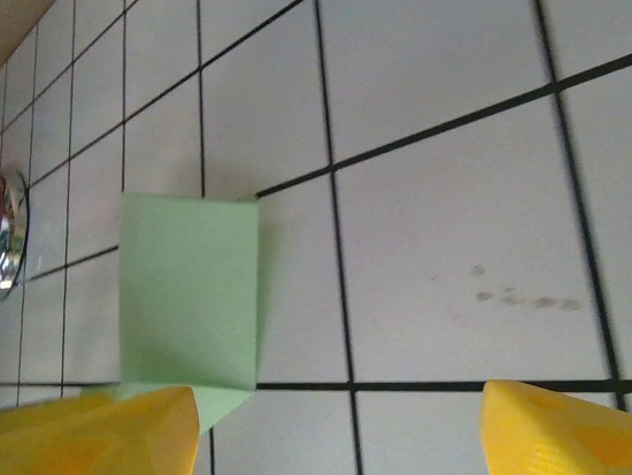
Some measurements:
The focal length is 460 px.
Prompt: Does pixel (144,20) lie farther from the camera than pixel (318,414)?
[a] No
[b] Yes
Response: b

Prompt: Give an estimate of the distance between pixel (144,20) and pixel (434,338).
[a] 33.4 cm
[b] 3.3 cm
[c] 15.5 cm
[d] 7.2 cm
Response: a

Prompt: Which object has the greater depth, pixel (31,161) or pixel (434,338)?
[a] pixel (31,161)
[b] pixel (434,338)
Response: a

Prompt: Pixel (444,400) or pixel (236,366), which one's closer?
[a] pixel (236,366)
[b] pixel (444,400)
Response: b

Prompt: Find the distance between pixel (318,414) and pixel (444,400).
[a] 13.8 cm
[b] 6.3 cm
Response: b

